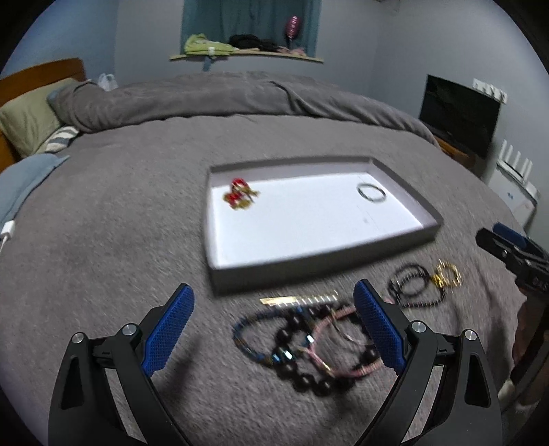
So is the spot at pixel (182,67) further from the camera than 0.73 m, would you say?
yep
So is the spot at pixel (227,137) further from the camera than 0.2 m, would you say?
yep
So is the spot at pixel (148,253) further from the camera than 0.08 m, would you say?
yep
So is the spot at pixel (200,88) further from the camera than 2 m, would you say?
nope
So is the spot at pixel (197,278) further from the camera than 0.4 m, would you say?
nope
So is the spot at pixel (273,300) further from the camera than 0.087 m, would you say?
yep
